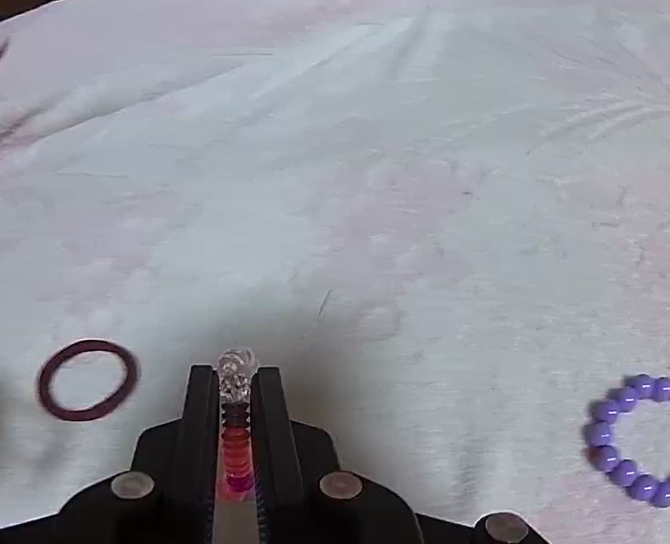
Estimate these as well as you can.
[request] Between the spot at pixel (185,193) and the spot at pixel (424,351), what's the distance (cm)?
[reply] roughly 19.6 centimeters
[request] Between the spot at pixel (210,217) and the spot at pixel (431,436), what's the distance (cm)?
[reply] roughly 18.7 centimeters
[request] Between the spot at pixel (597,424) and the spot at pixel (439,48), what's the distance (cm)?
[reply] roughly 32.9 centimeters
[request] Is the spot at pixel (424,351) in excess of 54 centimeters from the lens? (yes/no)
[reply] No
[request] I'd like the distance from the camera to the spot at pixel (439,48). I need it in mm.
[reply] Around 409 millimeters.
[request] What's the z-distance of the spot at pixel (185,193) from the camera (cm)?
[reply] About 33.8 centimeters.
